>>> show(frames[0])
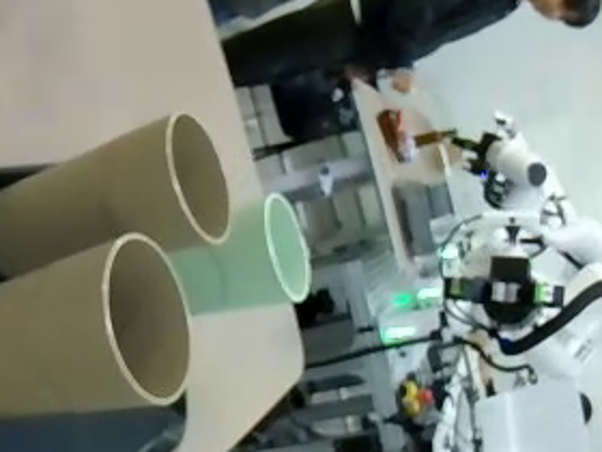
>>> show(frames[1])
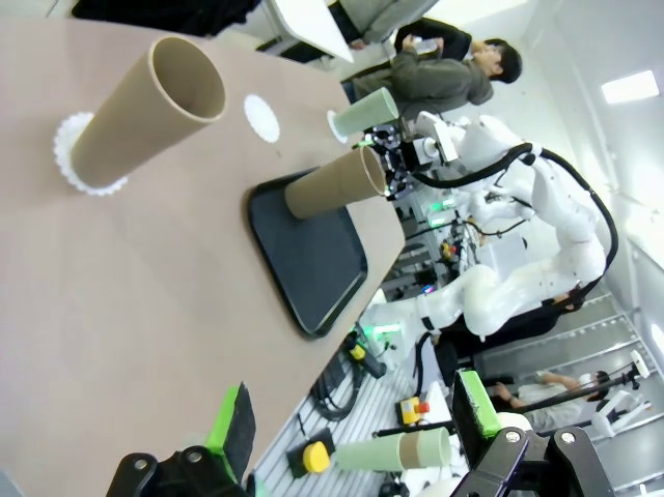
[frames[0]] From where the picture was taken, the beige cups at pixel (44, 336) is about 33.1 cm away.
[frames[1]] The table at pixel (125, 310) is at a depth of 34.6 cm.
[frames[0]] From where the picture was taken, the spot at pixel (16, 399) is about 34.6 cm away.
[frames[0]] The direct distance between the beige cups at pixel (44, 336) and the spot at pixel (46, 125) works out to 29.0 cm.
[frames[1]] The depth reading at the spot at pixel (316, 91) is 90.2 cm.
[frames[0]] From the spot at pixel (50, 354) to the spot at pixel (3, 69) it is 30.0 cm.
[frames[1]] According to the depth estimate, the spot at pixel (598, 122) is 313.7 cm from the camera.
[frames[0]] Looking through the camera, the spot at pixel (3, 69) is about 54.7 cm away.
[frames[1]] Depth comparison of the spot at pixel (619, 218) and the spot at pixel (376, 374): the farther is the spot at pixel (619, 218).
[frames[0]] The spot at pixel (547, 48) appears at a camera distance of 466.7 cm.
